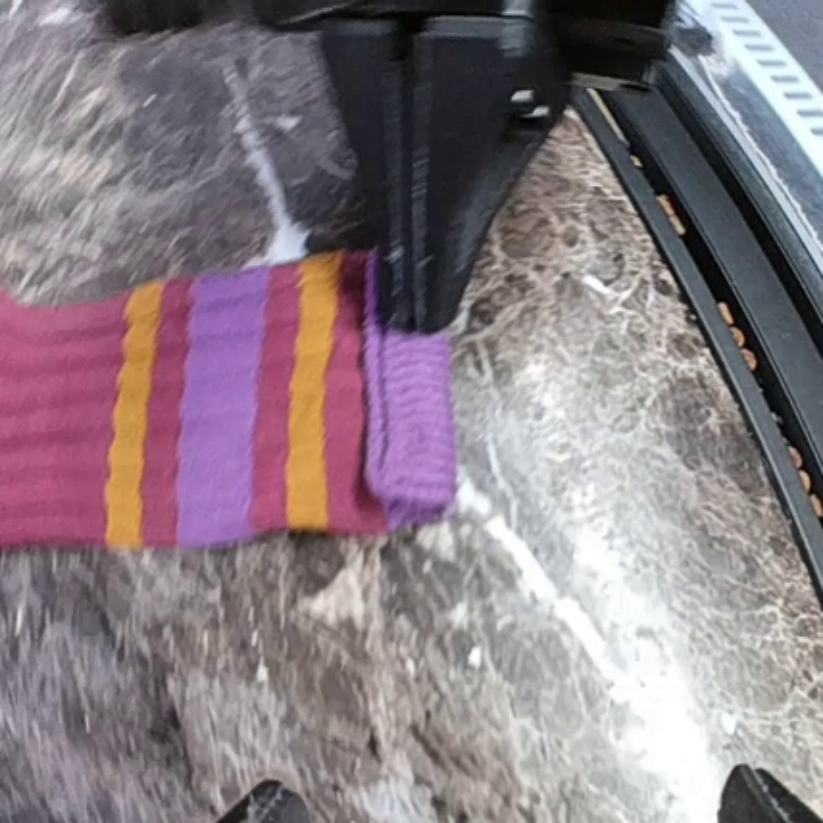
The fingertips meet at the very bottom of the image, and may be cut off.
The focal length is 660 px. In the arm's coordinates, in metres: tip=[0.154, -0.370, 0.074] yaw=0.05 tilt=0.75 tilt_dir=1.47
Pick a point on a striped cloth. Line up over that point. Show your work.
Striped cloth: at (202, 412)
Spot straight below the gripper: (481, 763)
Offset right in the image ≈ -0.074 m
Offset up in the image ≈ 0.087 m
Image right, in the arm's axes = (cos(yaw), sin(yaw)) = (cos(0.05), sin(0.05)) = (0.999, 0.050)
Image up, in the arm's axes = (-sin(yaw), cos(yaw)) = (-0.050, 0.999)
Move = offset right × image right + offset up × image up = -0.074 × (0.999, 0.050) + 0.087 × (-0.050, 0.999) = (-0.078, 0.083) m
New position = tip + move = (0.154, -0.370) + (-0.078, 0.083) = (0.076, -0.287) m
Distance to move = √((-0.078)² + 0.083²) = 0.114 m
Lined up before the move (within 0.02 m)? 0.114 ≥ 0.02, so no
